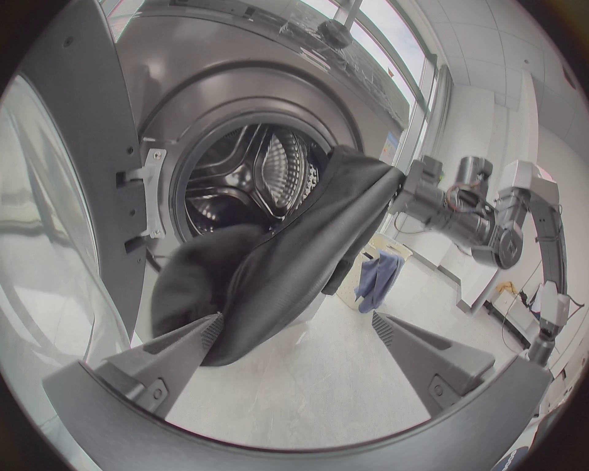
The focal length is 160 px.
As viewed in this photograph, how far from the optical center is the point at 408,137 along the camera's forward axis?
149.0cm

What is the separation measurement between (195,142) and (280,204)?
468mm

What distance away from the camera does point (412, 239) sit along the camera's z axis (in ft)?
6.64

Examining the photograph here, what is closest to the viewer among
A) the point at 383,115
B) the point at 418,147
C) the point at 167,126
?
the point at 167,126

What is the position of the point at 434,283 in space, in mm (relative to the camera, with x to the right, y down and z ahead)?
(1663, 575, 1455)

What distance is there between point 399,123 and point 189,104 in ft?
1.41

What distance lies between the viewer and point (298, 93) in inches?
7.59

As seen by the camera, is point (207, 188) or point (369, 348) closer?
point (207, 188)

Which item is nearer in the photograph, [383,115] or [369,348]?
[383,115]

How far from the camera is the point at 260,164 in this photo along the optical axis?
48.8 centimetres

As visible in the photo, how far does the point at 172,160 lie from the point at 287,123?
16.9 centimetres

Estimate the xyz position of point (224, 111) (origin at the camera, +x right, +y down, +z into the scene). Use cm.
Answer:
(-9.1, -16.0, 16.5)

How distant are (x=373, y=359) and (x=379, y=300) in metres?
0.25

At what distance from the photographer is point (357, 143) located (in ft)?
0.93

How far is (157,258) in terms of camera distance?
8.51 inches

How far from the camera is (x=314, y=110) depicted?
21.8 centimetres

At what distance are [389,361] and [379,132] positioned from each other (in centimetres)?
82.3

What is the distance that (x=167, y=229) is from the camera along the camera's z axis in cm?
20.3

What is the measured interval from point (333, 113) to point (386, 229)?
7.023ft

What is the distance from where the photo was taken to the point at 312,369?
0.43 m

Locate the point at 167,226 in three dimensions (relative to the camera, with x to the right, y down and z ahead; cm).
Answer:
(-18.9, -1.3, 20.0)

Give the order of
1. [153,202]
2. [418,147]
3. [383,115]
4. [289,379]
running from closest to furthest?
[153,202] < [383,115] < [289,379] < [418,147]

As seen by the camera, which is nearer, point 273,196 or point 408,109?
point 408,109
